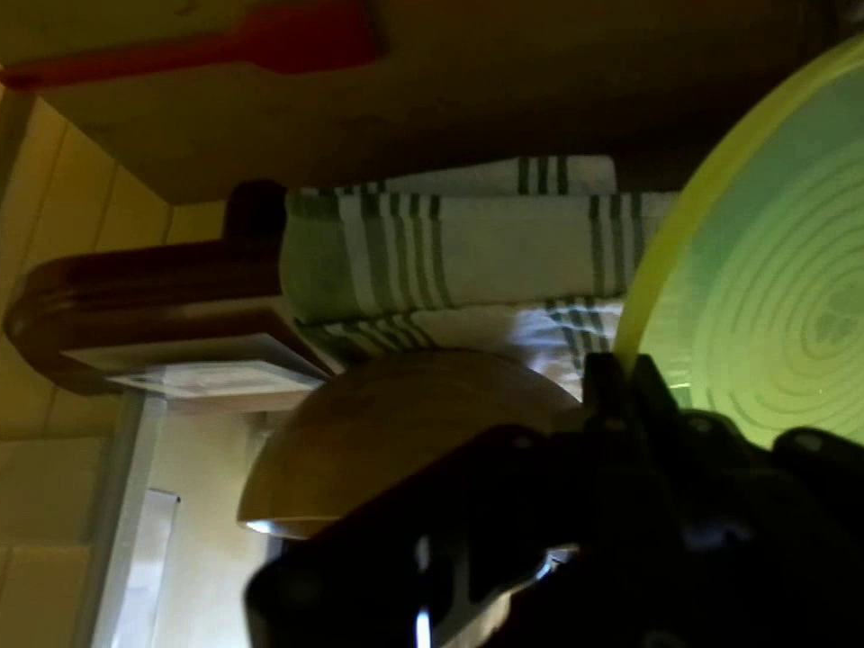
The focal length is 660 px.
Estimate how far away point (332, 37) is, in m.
0.415
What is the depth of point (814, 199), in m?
0.177
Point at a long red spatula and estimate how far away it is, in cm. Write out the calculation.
Location: (301, 40)
Edges: (54, 57), (381, 30)
Size in the image = sqrt((381 - 54)^2 + (57 - 30)^2) = 328 px
Actual size ≈ 22.5 cm
Depth = focal length * actual size / size in the image = 660 * 22.5 / 328 = 45.3 cm
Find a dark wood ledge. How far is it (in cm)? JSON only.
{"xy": [139, 278], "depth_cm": 45.8}
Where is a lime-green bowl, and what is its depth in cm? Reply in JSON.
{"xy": [850, 253], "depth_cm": 19.4}
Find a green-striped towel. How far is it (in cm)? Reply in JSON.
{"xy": [508, 238], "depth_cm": 37.2}
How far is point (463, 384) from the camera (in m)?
0.406
